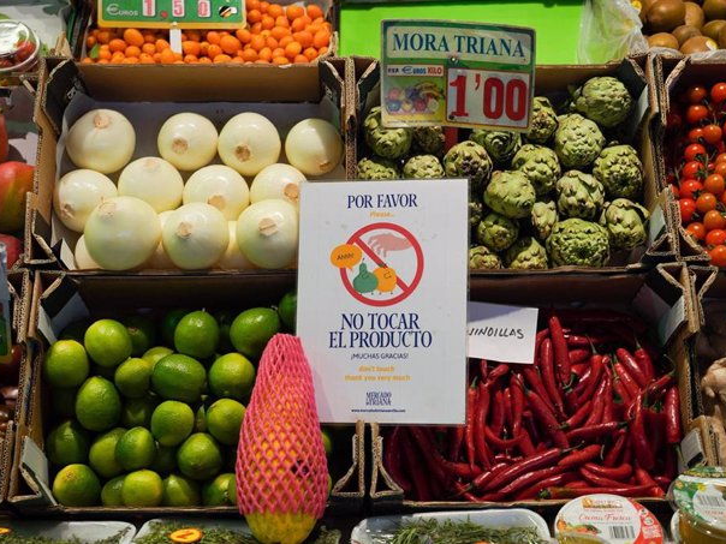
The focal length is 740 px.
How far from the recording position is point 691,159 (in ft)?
9.80

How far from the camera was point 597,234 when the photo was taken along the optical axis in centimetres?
260

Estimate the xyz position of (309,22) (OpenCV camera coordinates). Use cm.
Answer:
(-25, -118, 351)

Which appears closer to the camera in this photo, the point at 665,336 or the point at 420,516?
the point at 420,516

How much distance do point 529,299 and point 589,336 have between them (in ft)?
0.81

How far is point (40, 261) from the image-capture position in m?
2.45

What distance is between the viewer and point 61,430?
234 centimetres

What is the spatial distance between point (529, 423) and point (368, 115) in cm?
125

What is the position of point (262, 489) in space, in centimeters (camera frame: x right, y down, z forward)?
(-26, 57, 195)

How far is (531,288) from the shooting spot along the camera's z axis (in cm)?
261

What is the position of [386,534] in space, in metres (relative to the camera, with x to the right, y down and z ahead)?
(0.07, 0.75, 2.11)

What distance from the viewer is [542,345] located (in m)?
2.63

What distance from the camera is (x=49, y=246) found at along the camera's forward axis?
257 cm

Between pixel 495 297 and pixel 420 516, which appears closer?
pixel 420 516

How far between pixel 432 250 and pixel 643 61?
1.23m

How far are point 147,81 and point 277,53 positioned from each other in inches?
25.9

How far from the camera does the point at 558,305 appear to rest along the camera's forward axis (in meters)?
2.78

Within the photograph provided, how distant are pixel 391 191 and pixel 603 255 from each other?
837 mm

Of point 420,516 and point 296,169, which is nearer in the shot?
point 420,516

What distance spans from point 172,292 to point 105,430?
20.7 inches

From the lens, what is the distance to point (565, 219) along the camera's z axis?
8.96 ft

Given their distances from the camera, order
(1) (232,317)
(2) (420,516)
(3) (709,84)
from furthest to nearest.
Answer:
(3) (709,84) > (1) (232,317) > (2) (420,516)

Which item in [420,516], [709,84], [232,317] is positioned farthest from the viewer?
[709,84]
